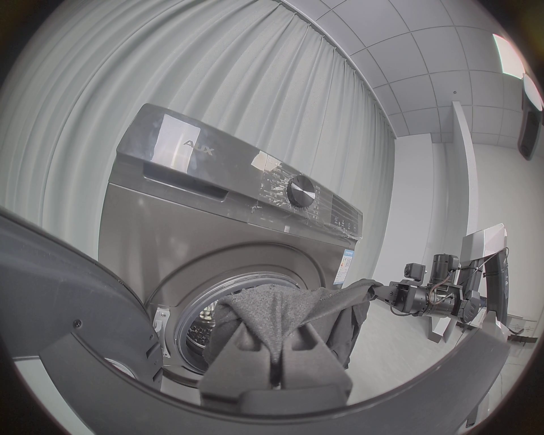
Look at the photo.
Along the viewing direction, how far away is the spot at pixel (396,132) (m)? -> Maybe 2.084 meters.
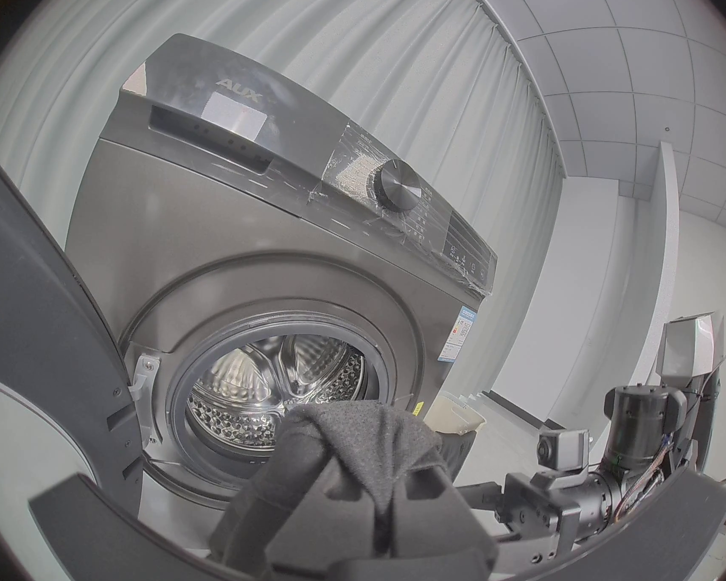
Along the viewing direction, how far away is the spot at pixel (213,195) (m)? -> Maybe 0.164 meters.
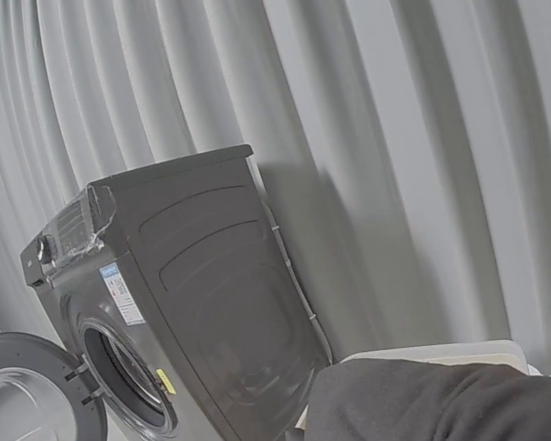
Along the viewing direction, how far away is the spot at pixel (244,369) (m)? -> Maybe 0.731 meters.
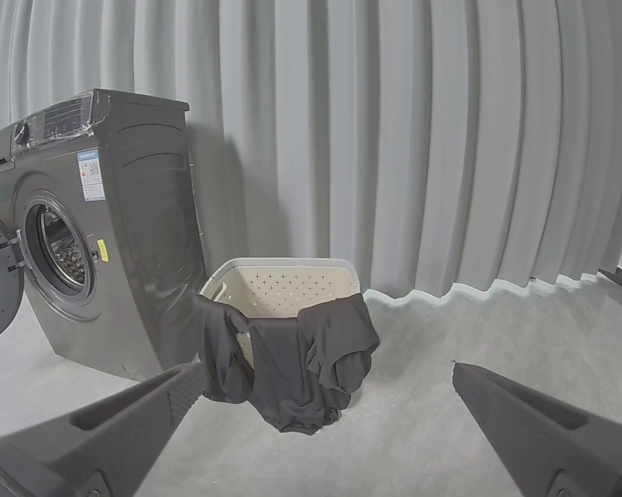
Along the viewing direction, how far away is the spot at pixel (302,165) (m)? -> Maybe 0.973 meters.
